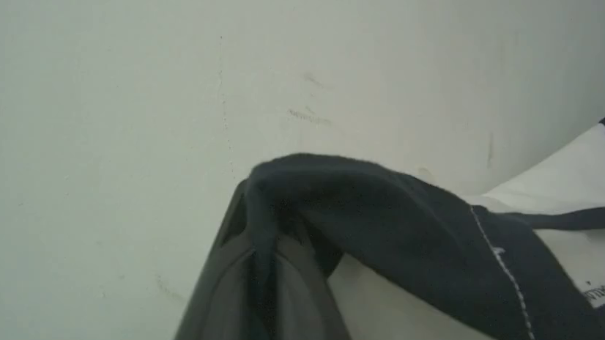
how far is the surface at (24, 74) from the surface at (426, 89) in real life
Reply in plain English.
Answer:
I get 0.238 meters.
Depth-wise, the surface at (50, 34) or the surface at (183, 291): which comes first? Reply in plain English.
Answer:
The nearer one is the surface at (50, 34).
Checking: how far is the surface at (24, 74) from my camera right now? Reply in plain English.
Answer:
Close to 0.172 meters.
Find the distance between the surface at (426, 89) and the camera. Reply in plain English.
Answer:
It's 0.243 meters away.
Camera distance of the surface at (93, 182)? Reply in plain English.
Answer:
Depth: 0.194 meters.
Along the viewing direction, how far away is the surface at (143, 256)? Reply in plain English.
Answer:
The depth is 0.211 meters.
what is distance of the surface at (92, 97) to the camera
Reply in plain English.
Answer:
It's roughly 0.185 meters from the lens.
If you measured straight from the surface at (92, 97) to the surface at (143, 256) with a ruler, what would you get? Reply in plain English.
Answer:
About 0.096 meters.
